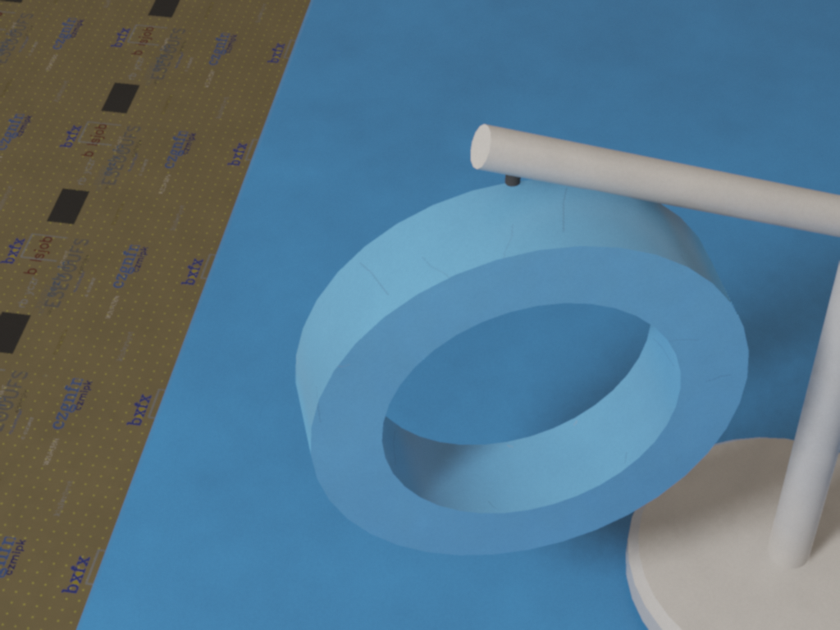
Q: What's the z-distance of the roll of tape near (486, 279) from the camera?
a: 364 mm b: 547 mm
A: a
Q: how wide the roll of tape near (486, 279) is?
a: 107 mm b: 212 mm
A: a
